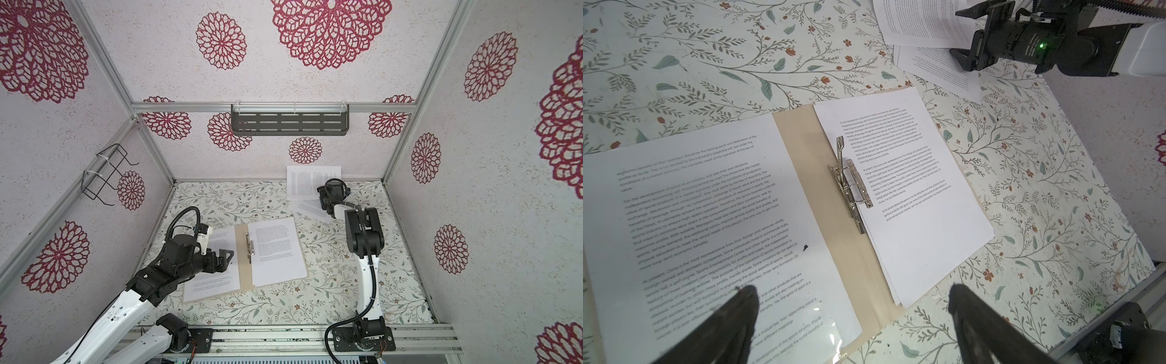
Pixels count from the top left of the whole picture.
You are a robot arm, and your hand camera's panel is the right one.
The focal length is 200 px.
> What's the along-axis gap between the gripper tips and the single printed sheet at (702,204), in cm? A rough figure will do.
14 centimetres
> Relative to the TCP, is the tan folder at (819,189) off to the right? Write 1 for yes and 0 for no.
0
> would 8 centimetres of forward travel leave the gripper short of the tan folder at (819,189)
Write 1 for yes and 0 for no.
1
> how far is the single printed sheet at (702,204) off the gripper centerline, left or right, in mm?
left 177 millimetres
